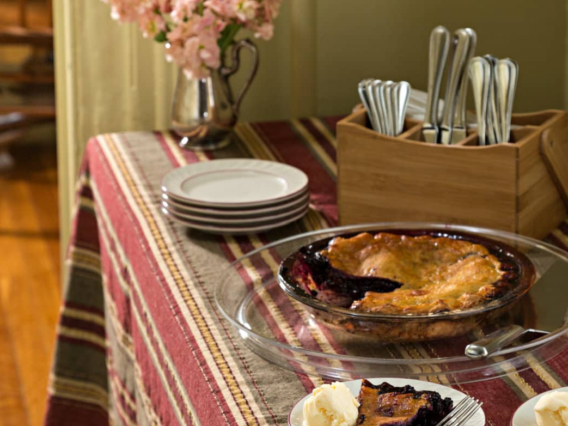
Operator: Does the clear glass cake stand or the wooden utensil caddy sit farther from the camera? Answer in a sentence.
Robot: Of the clear glass cake stand and the wooden utensil caddy, the one farther from the camera is the wooden utensil caddy.
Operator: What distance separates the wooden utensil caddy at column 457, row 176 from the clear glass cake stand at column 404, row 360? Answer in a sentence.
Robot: The estimated distance from the clear glass cake stand at column 404, row 360 to the wooden utensil caddy at column 457, row 176 is 33 centimetres.
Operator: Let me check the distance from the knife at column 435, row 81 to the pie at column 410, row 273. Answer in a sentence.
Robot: Measured in 3D, the distance from the knife at column 435, row 81 to the pie at column 410, row 273 is 26 centimetres.
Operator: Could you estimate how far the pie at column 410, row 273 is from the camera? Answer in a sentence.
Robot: The pie at column 410, row 273 lies at roughly 128 centimetres from the camera.
